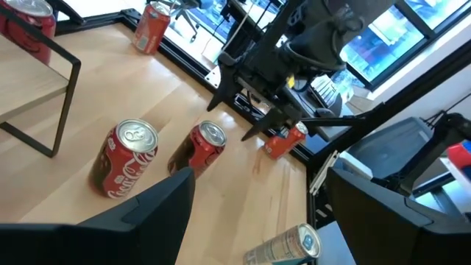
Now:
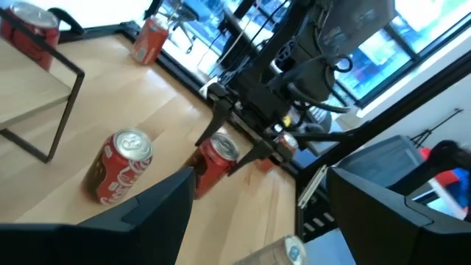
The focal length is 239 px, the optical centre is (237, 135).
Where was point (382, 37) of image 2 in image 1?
[393, 15]
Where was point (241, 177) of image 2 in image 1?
[250, 165]
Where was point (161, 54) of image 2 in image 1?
[164, 41]
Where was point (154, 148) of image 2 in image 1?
[159, 138]
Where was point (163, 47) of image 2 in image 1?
[166, 34]
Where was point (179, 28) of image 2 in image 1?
[181, 16]
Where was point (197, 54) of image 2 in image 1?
[201, 41]
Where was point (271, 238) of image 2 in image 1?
[283, 227]
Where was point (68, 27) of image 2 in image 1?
[67, 18]
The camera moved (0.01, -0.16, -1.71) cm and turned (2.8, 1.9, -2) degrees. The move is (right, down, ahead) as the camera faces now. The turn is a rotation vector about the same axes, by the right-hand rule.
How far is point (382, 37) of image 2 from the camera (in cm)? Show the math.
In image 1: (393, 15)
Lens distortion: small
Corrected for the turn = (393, 15) rotated by (-2.8, -1.9, 2) degrees = (382, 37)
Disparity in x = 382 - 382 = 0 px, too small to triangulate
Depth by eye: about 316.3 cm
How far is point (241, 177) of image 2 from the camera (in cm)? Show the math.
In image 1: (250, 165)
Lens distortion: small
Corrected for the turn = (250, 165) rotated by (-2.8, -1.9, 2) degrees = (241, 177)
Disparity in x = 241 - 241 = 0 px, too small to triangulate
Depth by eye: about 62.8 cm
